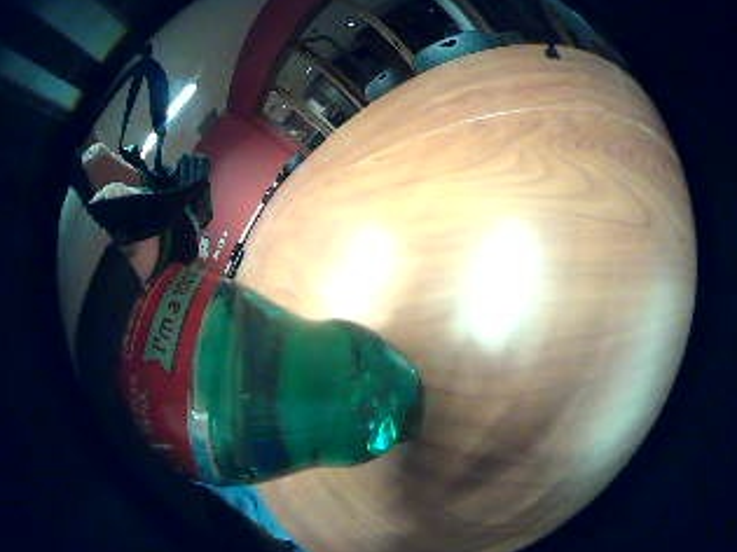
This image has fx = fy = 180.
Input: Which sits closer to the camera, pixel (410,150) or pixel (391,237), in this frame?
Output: Pixel (391,237).
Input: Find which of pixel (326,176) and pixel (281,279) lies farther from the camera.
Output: Pixel (326,176).
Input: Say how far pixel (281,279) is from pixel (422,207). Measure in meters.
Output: 0.242 metres.
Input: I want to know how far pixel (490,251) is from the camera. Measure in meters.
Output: 0.080 metres.
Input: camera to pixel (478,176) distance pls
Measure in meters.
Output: 0.100 metres.
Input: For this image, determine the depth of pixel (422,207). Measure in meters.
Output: 0.127 metres.
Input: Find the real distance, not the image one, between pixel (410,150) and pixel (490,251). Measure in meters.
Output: 0.165 metres.
